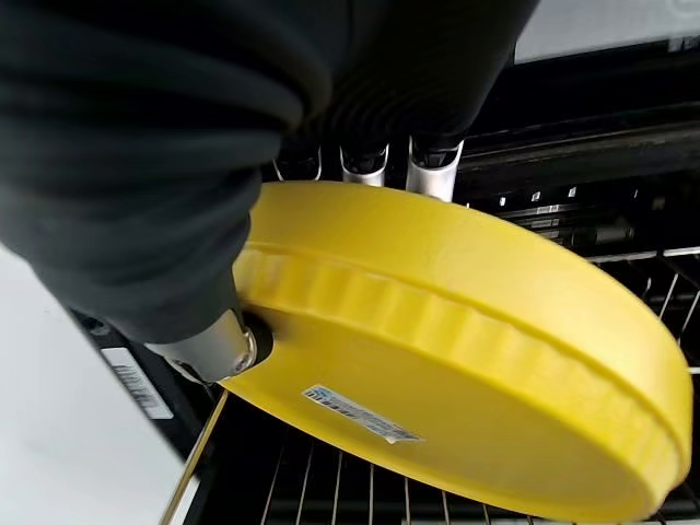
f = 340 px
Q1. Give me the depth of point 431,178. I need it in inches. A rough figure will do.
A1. The camera is 5 in from point 431,178.

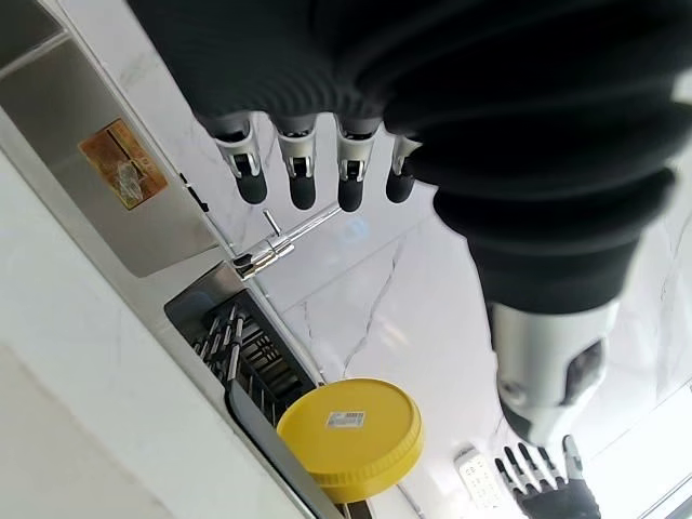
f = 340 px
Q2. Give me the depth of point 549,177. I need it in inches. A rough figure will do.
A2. The camera is 2 in from point 549,177.

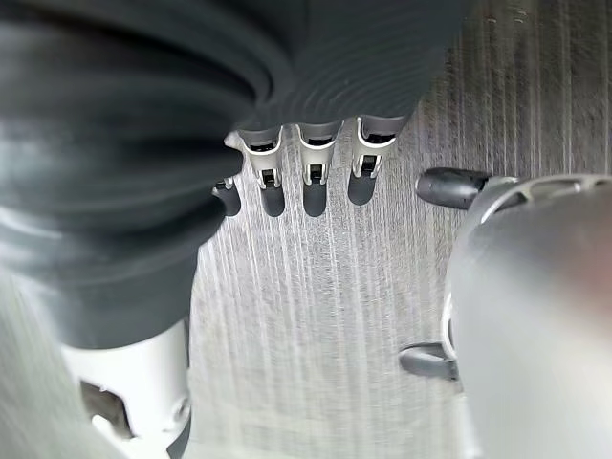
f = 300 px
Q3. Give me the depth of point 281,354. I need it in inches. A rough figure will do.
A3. The camera is 32 in from point 281,354.

